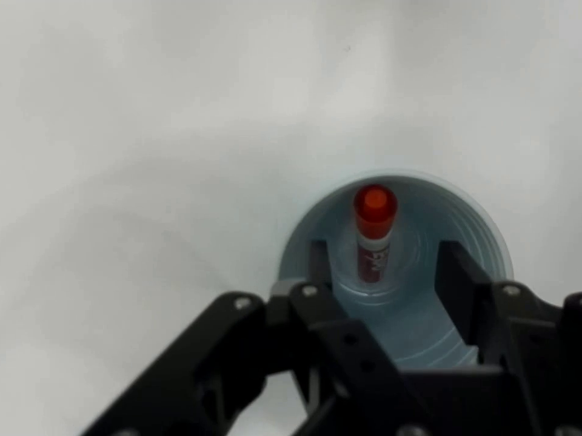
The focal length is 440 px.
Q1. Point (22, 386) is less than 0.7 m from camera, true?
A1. yes

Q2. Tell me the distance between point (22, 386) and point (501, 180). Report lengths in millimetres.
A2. 365

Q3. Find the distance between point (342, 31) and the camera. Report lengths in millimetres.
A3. 284

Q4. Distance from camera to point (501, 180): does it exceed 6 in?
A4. yes

